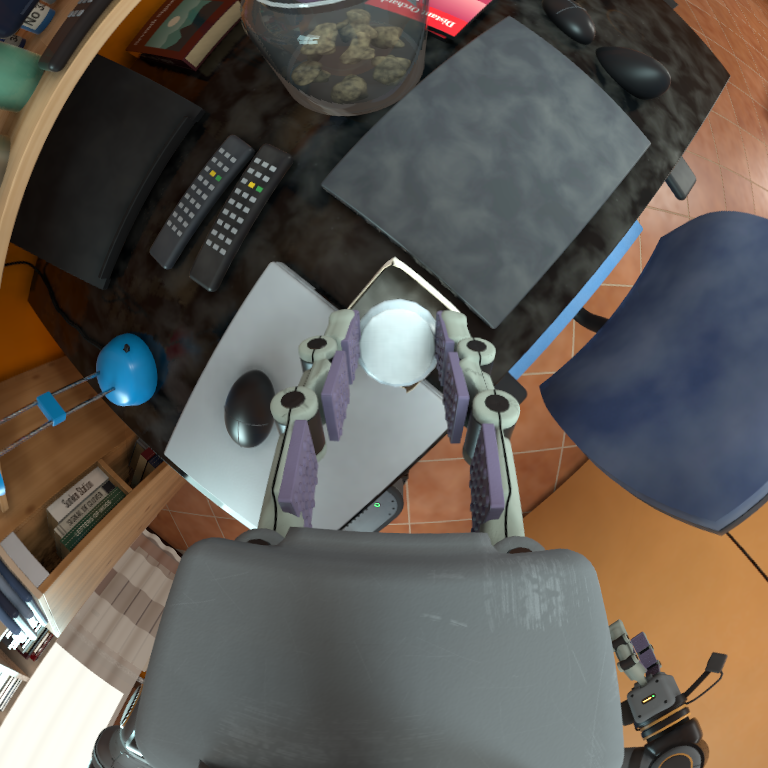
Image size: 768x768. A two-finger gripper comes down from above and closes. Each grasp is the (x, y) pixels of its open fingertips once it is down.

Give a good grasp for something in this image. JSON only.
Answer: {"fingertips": [[220, 207], [259, 230]]}

